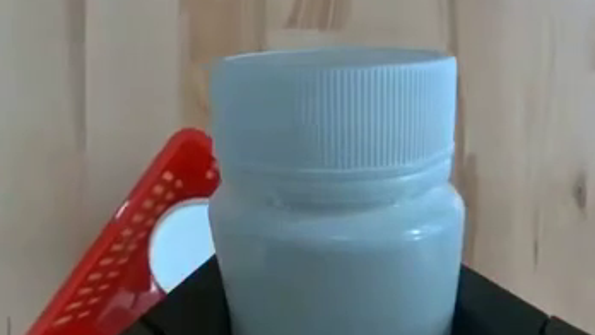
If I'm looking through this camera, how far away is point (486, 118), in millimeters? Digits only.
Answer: 299
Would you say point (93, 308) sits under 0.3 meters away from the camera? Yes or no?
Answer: Yes.
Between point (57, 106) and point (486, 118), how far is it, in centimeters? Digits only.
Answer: 21.6
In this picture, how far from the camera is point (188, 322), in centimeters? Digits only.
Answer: 7.3
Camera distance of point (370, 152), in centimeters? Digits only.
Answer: 7.0
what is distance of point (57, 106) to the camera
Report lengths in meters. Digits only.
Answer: 0.258
